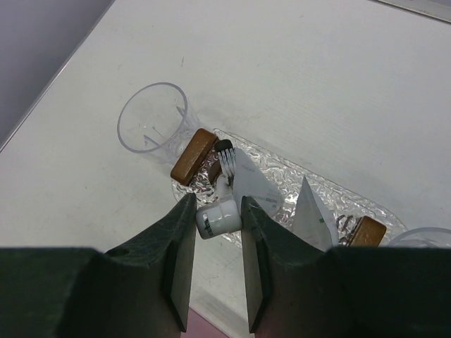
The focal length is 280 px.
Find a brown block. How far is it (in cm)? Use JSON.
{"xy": [202, 141], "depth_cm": 27.6}
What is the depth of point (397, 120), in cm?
31.6
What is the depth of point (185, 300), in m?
0.098
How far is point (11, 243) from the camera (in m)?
0.401
